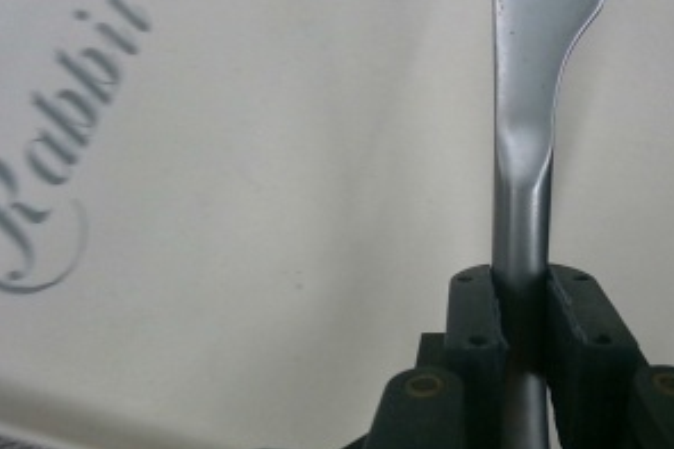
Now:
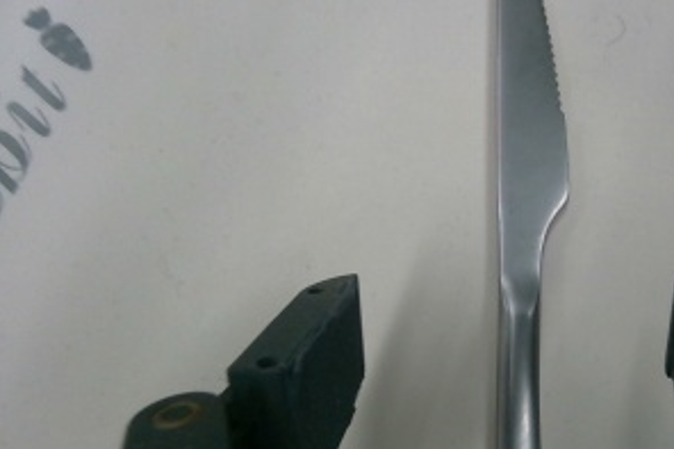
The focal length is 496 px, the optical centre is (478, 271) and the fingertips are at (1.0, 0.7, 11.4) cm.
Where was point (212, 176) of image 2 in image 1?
[285, 94]
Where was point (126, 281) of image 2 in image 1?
[213, 187]
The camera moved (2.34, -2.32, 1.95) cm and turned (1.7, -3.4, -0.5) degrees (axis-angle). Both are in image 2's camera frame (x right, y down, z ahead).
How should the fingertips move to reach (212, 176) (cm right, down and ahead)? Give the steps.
Same point in image 1: (285, 94)
Lens distortion: small
Without the rotation = (285, 94) rotated by (-1.7, 3.4, 0.5) degrees = (321, 112)
Disparity in x = 321 - 212 = 109 px
Pixels from centre = 321 - 478 = -157 px
Depth = (focal length * move right - pixels from centre * move ahead) / disparity = (496 * 2.34 - (-157) * 1.95) / 109 = (1160.64 - (-306.15)) / 109 = 1466.79 / 109 = 13.5 cm
Right of the camera = (x - centre x) * depth / focal length = (212 - 478) * 13.5 / 496 = -7.2 cm
Down from the camera = (y - centre y) * depth / focal length = (176 - 271) * 13.5 / 496 = -2.6 cm
From the fingertips = (right, down, depth) - fingertips = (-7.2, -2.6, 13.5) - (1.0, 0.7, 11.4) = (-8.2, -3.3, 2.1) cm
Between the fingers? no
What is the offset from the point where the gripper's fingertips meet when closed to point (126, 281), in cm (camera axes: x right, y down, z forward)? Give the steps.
Same point in image 1: (213, 187)
Lens distortion: small
Without the rotation = (213, 187) rotated by (-1.7, 3.4, 0.5) degrees = (251, 202)
Disparity in x = 251 - 126 = 125 px
Pixels from centre = 251 - 478 = -227 px
Depth = (focal length * move right - pixels from centre * move ahead) / disparity = (496 * 2.34 - (-227) * 1.95) / 125 = (1160.64 - (-442.65)) / 125 = 1603.29 / 125 = 12.8 cm
Right of the camera = (x - centre x) * depth / focal length = (126 - 478) * 12.8 / 496 = -9.1 cm
Down from the camera = (y - centre y) * depth / focal length = (281 - 271) * 12.8 / 496 = 0.3 cm
From the fingertips = (right, down, depth) - fingertips = (-9.1, 0.3, 12.8) - (1.0, 0.7, 11.4) = (-10.1, -0.4, 1.4) cm
Between the fingers? no
